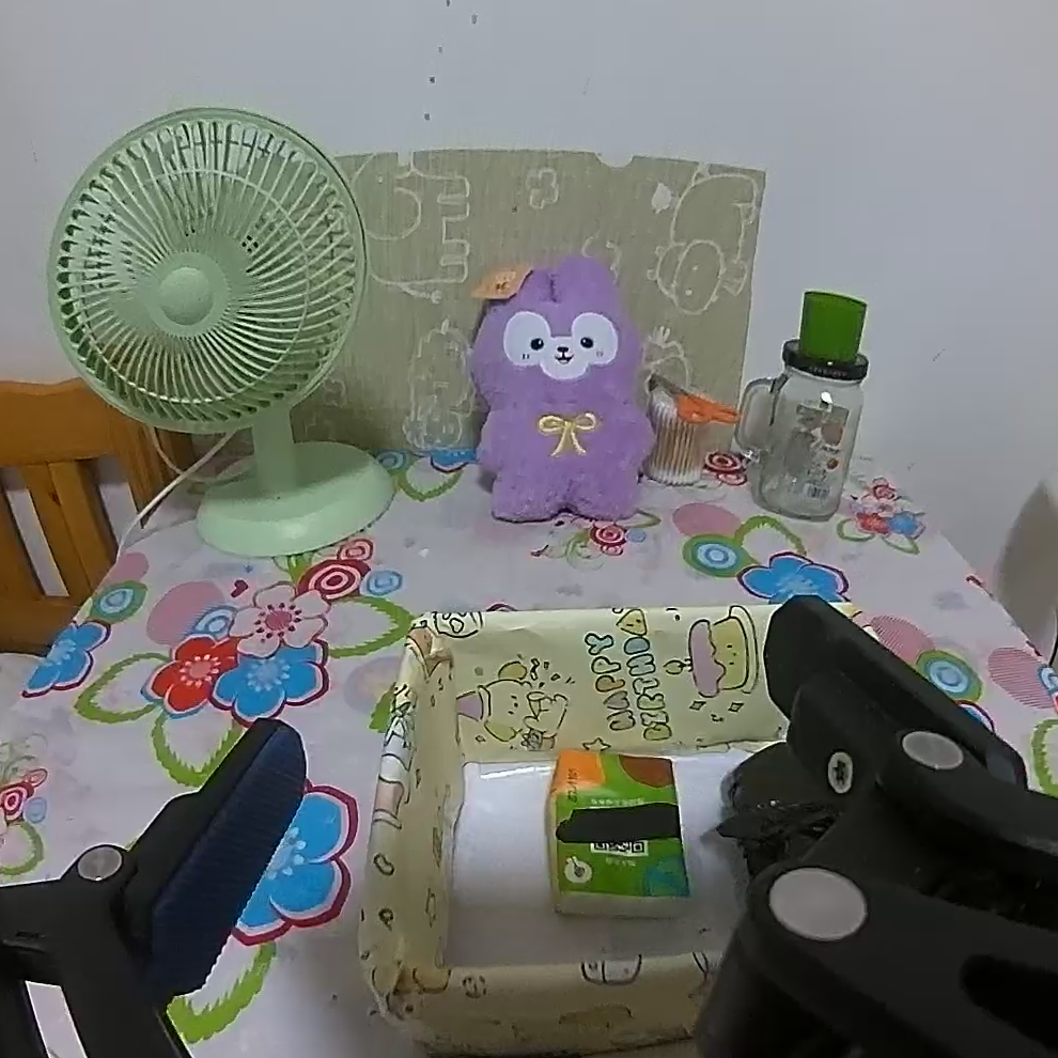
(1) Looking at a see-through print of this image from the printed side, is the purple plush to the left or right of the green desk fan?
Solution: Right.
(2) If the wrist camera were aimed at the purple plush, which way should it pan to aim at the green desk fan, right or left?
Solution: Left.
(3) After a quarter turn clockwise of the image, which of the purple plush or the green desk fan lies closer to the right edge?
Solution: The green desk fan.
